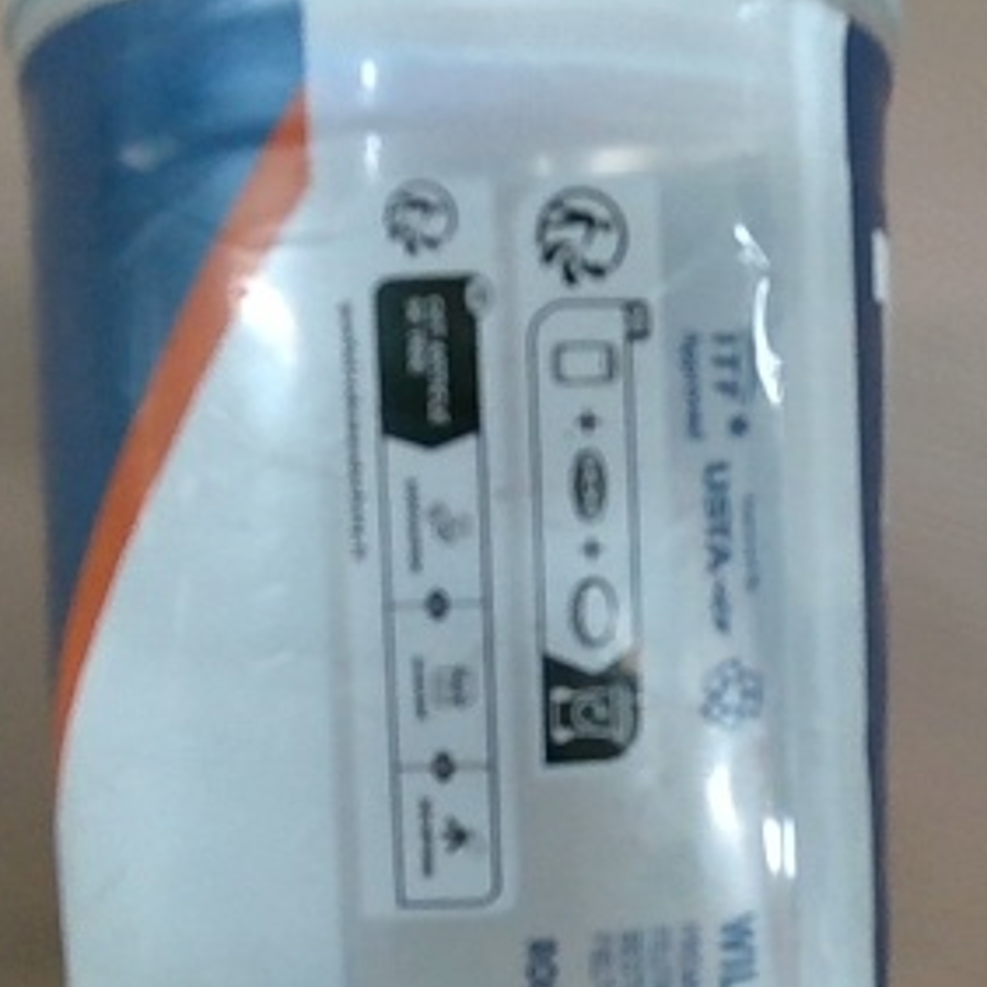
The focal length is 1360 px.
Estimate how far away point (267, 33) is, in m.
0.09
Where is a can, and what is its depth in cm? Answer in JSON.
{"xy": [460, 159], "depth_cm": 8.7}
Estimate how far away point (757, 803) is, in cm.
9.4
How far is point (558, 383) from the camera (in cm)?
8.8
